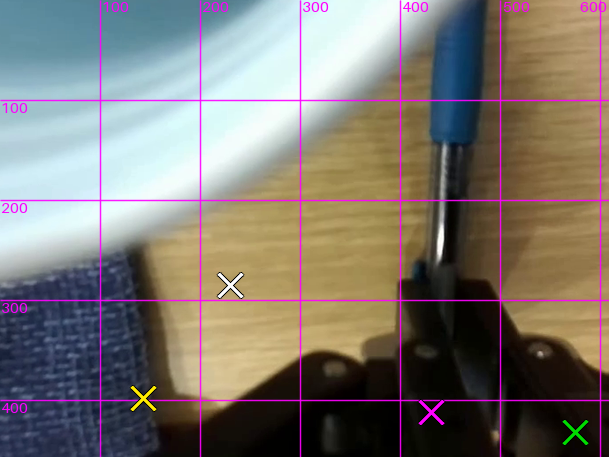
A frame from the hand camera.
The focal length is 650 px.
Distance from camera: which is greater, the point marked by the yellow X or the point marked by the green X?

The point marked by the yellow X.

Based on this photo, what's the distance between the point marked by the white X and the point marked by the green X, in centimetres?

Approx. 10.3 cm.

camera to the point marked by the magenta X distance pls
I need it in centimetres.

Approx. 9.9 cm.

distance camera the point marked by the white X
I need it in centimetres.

Approx. 17.5 cm.

